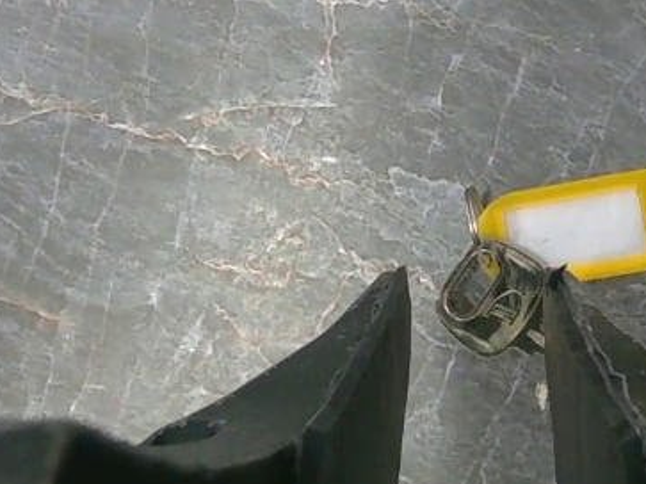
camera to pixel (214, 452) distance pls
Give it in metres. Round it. 0.07m.
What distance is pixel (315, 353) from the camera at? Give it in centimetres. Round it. 10cm.
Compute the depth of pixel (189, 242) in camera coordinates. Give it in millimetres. 188mm.
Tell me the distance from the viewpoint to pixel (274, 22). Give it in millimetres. 183mm.
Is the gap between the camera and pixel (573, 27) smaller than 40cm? Yes.
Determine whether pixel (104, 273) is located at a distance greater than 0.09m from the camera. Yes.
